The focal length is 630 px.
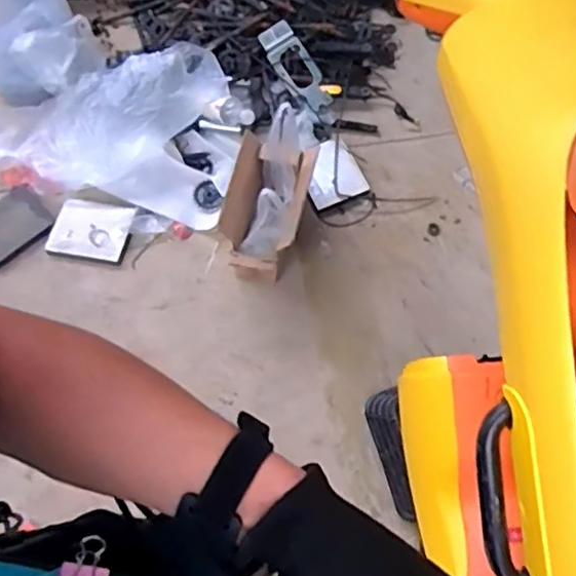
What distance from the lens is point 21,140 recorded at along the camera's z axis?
5.492 ft

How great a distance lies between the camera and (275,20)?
169.0 centimetres

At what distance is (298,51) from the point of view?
1.68 metres

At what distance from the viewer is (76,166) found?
1.60m

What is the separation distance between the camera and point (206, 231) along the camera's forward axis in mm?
1596

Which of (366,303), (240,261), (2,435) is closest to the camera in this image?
(2,435)

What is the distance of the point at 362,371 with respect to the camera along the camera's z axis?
1.43 metres

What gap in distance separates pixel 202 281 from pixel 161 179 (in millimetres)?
304

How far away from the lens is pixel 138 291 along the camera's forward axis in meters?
1.55

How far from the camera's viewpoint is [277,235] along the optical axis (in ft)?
4.45

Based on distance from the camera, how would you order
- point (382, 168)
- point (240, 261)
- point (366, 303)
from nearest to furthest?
point (240, 261) → point (366, 303) → point (382, 168)

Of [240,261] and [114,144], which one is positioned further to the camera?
[114,144]

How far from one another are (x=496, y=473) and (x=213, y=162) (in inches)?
52.66

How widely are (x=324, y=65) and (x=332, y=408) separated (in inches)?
38.10

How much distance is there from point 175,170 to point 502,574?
132.8 centimetres

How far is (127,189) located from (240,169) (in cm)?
32.4

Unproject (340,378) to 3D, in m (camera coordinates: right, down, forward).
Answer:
(0.120, 0.201, 1.426)

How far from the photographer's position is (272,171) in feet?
4.75

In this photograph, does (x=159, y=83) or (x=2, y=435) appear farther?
(x=159, y=83)

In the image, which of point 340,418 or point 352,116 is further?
point 352,116

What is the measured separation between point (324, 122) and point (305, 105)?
0.241ft

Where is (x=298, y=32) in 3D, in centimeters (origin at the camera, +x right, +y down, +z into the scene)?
(2.8, -74.1, 175.9)

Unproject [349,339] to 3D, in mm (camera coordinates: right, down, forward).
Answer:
(144, 117, 1460)
